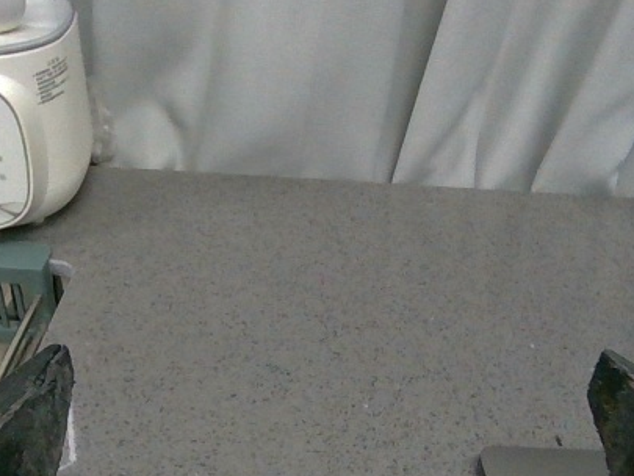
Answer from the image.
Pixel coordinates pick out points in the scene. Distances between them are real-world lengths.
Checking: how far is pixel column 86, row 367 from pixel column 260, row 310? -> 14.2 cm
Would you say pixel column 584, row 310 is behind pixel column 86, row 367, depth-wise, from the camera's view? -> yes
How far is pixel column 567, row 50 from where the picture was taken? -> 65.8 cm
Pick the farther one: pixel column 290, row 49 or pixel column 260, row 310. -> pixel column 290, row 49
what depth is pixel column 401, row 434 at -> 40.8 cm
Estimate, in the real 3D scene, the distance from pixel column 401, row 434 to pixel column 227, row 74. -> 40.7 cm
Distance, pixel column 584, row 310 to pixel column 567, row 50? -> 27.7 cm
